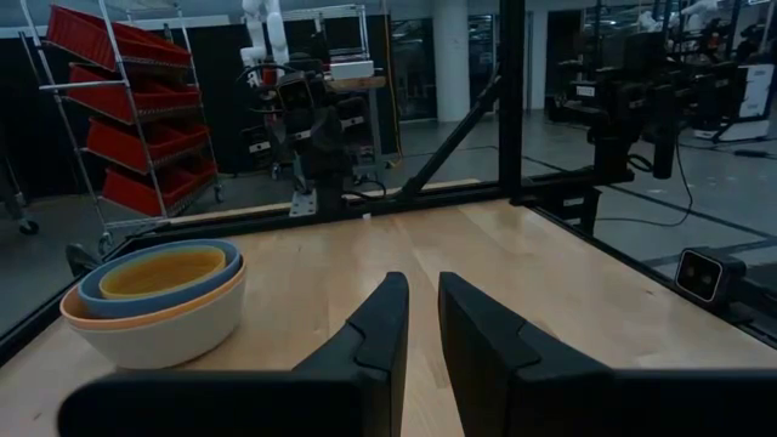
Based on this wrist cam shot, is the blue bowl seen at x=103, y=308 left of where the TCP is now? yep
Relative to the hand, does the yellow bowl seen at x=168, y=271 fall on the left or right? Left for the yellow bowl seen at x=168, y=271.
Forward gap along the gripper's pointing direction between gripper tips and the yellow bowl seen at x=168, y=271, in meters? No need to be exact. Around 0.31 meters to go.
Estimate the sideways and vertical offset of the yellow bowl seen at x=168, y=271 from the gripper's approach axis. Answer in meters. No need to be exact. It's 0.27 meters to the left and 0.15 meters down.
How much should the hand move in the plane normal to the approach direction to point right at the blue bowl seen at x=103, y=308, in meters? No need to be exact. The sideways and vertical offset from the gripper's axis to the blue bowl seen at x=103, y=308 is 0.27 meters to the left and 0.14 meters down.
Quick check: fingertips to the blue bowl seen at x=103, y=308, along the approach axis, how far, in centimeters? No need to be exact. 20 centimeters more.
